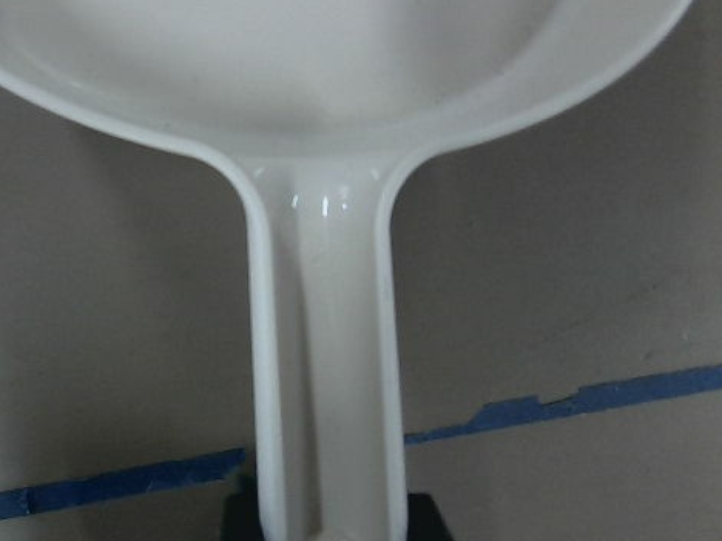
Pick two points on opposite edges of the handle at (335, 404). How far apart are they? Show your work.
Real size ≈ 3.2 cm
Edges: (256, 407), (398, 402)
Apparent size = √((398 - 256)² + (407 - 402)²) = 142 px
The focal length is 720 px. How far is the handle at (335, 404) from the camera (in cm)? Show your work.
Distance = focal length × real size / apparent size = 720 × 3.2 / 142 = 16.2 cm
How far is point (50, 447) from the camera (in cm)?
25.7
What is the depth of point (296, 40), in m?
0.232
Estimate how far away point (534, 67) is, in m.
0.211
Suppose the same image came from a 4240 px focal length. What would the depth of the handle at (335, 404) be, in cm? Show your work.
Distance = focal length × real size / apparent size = 4240 × 3.2 / 142 = 95.5 cm
